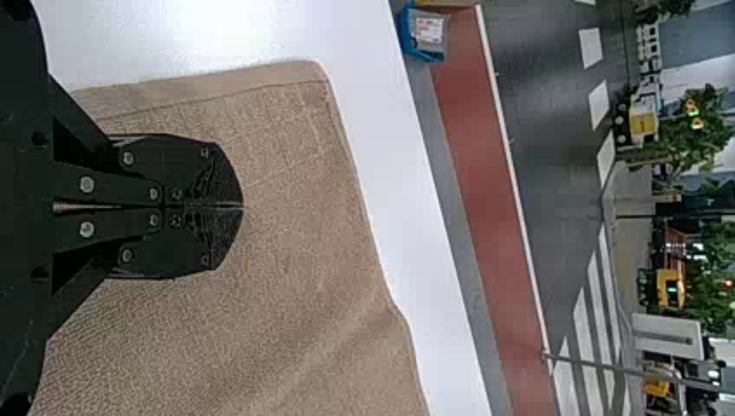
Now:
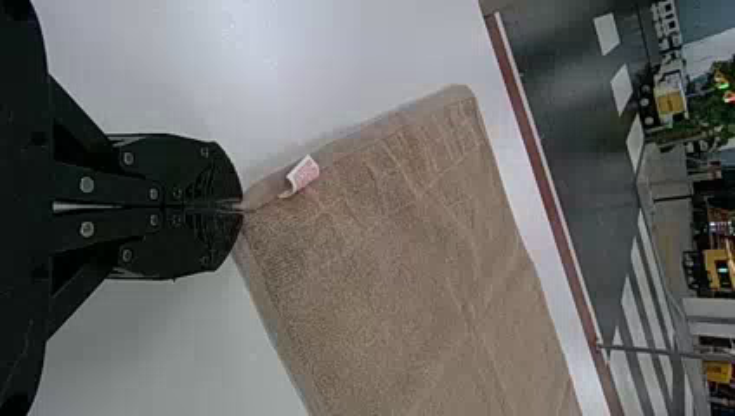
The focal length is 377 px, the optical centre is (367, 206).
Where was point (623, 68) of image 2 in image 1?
[602, 84]
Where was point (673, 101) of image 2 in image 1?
[646, 122]
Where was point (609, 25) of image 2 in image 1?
[594, 39]
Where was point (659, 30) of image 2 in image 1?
[641, 52]
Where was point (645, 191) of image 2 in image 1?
[610, 207]
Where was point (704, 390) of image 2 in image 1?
[642, 403]
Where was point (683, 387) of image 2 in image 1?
[623, 401]
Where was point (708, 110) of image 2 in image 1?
[677, 135]
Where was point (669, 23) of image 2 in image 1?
[652, 47]
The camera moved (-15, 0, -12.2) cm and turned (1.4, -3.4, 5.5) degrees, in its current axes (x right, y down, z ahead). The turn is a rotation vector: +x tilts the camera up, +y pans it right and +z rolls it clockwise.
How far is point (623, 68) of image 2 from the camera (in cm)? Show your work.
Match in image 1: (602, 84)
Lens distortion: small
Corrected for the turn = (602, 84) rotated by (-1.4, 3.4, -5.5) degrees = (619, 66)
Parallax in x = 619 - 623 = -4 px, too small to triangulate
Depth ~ 667.0 cm
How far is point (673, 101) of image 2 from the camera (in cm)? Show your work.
Match in image 1: (646, 122)
Lens distortion: small
Corrected for the turn = (646, 122) rotated by (-1.4, 3.4, -5.5) degrees = (671, 99)
Parallax in x = 671 - 673 = -2 px, too small to triangulate
Depth ~ 688.9 cm
